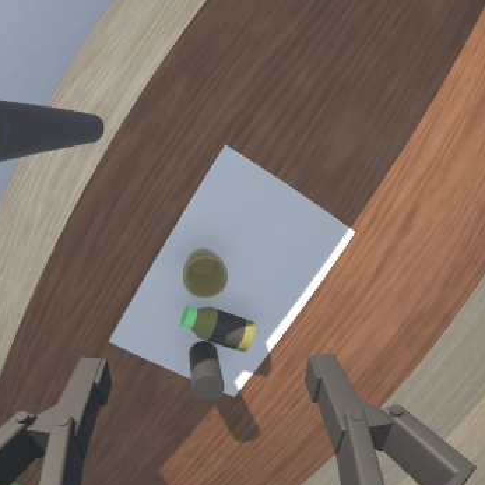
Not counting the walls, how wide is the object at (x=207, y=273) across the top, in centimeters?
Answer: Roughly 5.1 centimetres
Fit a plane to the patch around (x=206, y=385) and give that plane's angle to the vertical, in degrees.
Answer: Roughly 89°
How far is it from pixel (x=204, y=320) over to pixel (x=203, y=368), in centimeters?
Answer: Roughly 6.5 centimetres
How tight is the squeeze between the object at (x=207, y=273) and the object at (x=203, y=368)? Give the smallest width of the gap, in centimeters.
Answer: Roughly 10.0 centimetres
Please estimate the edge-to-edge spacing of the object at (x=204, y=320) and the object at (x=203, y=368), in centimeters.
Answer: Roughly 1.7 centimetres
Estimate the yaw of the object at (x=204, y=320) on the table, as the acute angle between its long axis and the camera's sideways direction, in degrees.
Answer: Roughly 25°
